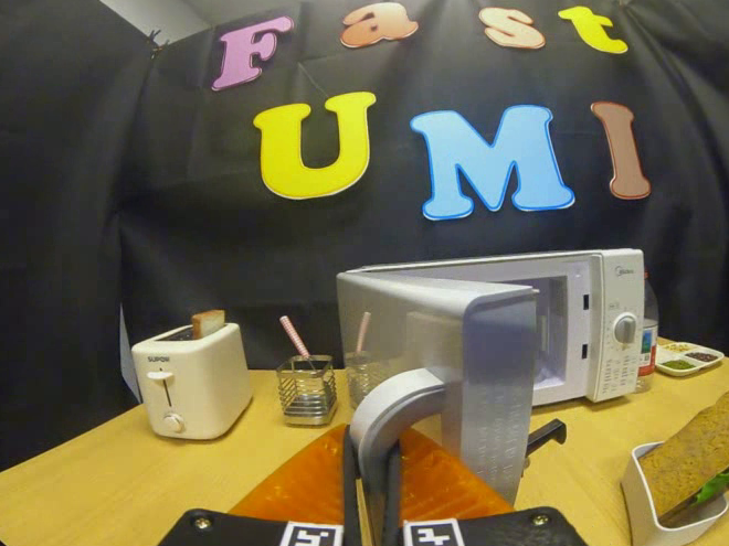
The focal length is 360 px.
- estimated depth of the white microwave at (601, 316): 380 millimetres
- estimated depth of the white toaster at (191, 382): 432 millimetres
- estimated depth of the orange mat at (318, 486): 90 millimetres
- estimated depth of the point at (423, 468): 100 millimetres
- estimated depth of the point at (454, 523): 63 millimetres
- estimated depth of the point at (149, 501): 269 millimetres
